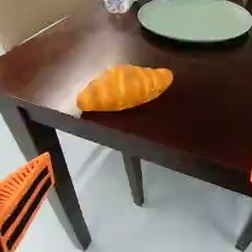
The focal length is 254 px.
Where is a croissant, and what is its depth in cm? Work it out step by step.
Position in the image: (125, 88)
Edge pixels: (82, 88), (167, 88)
Size in the image = 167 - 82 = 85 px
Physical size ~ 11.9 cm
Depth = focal length * physical size / size in the image = 254 * 11.9 / 85 = 35.6 cm
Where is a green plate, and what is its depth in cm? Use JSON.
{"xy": [195, 17], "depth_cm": 59.8}
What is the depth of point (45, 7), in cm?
90.6
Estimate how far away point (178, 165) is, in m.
0.318
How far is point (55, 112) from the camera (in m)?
0.357
